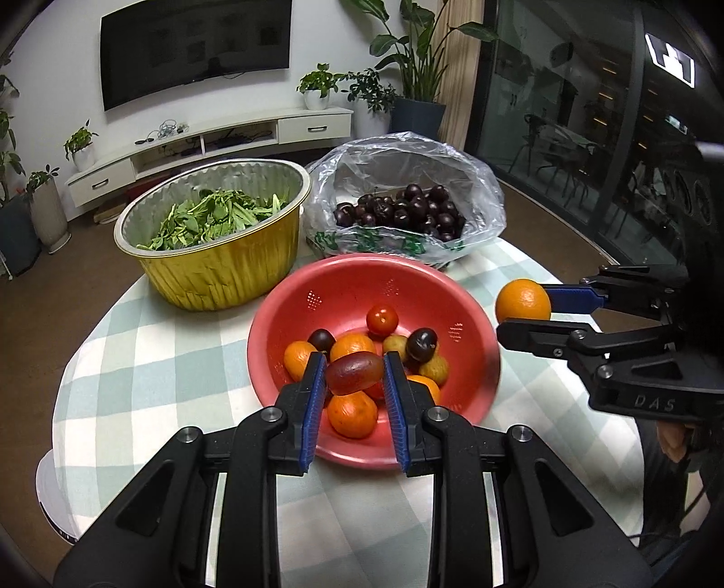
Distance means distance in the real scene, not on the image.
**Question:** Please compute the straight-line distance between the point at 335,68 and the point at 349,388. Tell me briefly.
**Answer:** roughly 2.32 meters

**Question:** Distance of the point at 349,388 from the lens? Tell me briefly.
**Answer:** That's 0.11 meters.

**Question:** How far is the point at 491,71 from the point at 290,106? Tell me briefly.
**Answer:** About 1.86 meters apart.

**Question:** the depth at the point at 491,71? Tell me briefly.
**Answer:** The depth is 1.75 meters.

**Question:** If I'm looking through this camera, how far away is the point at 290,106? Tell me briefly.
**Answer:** About 1.74 meters from the camera.

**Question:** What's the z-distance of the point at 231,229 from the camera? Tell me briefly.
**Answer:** I'd say 0.31 meters.

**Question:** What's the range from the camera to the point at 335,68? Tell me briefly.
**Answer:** About 1.64 meters.

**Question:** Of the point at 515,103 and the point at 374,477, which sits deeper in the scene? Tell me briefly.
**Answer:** The point at 515,103 is further away.

